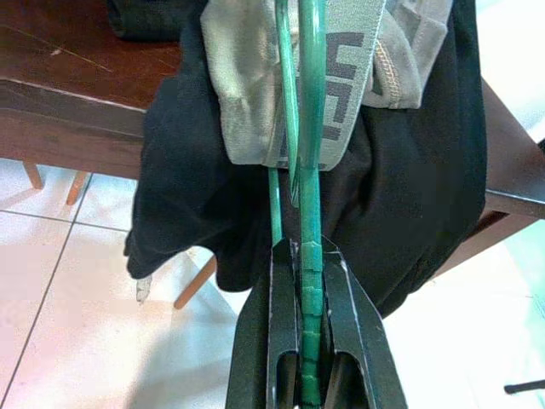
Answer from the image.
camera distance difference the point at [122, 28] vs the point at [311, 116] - 4.1 inches
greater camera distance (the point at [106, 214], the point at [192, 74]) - the point at [106, 214]
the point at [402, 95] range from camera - 7.4 inches
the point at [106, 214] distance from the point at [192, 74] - 32.4 inches
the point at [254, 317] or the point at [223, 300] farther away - the point at [223, 300]
